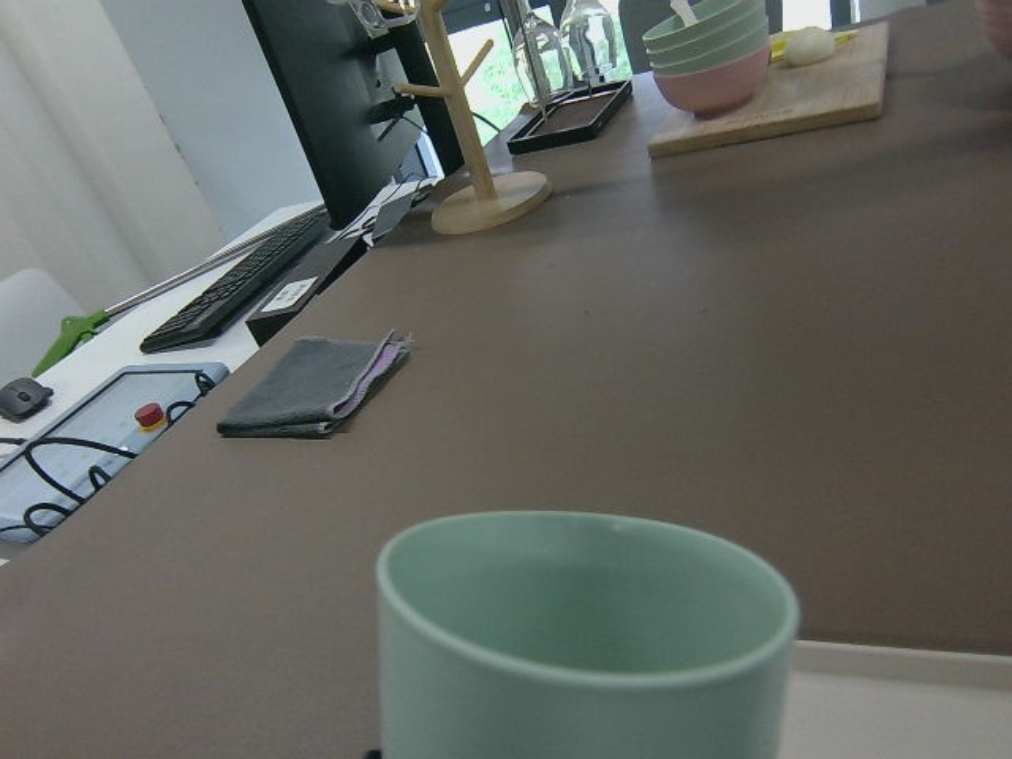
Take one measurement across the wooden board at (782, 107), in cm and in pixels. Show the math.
True span ≈ 25.4 cm
Edges: (665, 156), (884, 66)
Span in pixels = √((884 - 665)² + (156 - 66)²) = 237 px
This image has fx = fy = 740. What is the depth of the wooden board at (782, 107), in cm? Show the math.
Depth = focal length · true span / span in pixels = 740 · 25.4 / 237 = 79.3 cm
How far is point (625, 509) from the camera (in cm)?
38.2
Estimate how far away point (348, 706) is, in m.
0.333
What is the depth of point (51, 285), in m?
1.855
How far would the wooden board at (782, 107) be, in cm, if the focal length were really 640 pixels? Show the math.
Depth = focal length · true span / span in pixels = 640 · 25.4 / 237 = 68.6 cm
